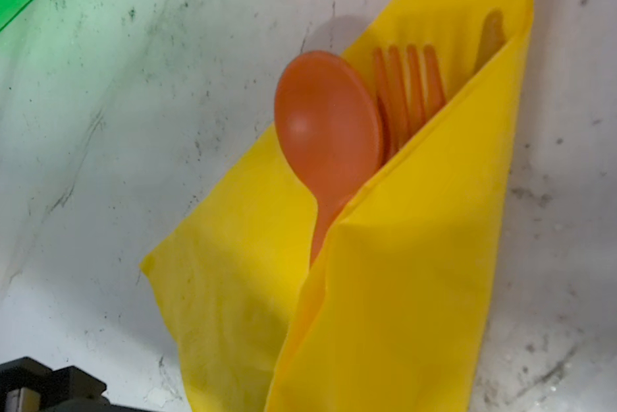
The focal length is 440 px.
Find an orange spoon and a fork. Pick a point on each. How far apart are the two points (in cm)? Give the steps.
Orange spoon: at (327, 120), depth ~ 13.0 cm
Fork: at (411, 104), depth ~ 12.0 cm
Offset across the image ~ 2.2 cm
Depth offset = 13.0 - 12.0 = 1.0 cm
Distance = sqrt(offset across the image**2 + depth offset**2) = sqrt(2.2**2 + 1.0**2) = 2.4 cm
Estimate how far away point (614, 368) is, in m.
0.102
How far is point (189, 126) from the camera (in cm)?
20.5
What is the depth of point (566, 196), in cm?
10.5
